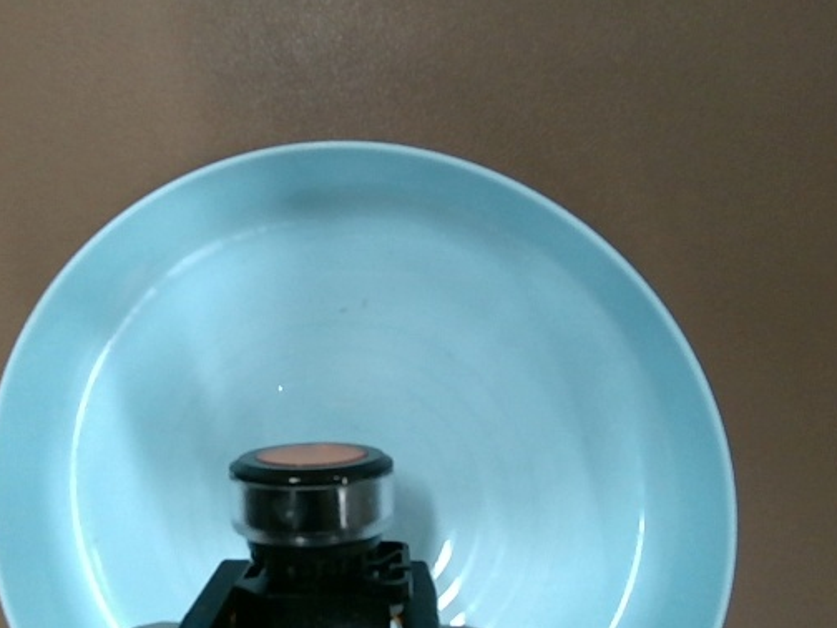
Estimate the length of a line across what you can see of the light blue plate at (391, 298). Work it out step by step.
Actual size ~ 17.7 cm
Edges: (2, 384), (725, 446)
Size in the image = sqrt((725 - 2)**2 + (446 - 384)**2) = 726 px
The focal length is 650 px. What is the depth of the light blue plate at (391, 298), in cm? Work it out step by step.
Distance from the camera = focal length * actual size / size in the image = 650 * 17.7 / 726 = 15.8 cm
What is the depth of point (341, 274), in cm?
16.4
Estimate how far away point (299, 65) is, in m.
0.166
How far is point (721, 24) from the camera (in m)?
0.153
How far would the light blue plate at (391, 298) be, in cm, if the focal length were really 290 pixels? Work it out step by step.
Distance from the camera = focal length * actual size / size in the image = 290 * 17.7 / 726 = 7.1 cm
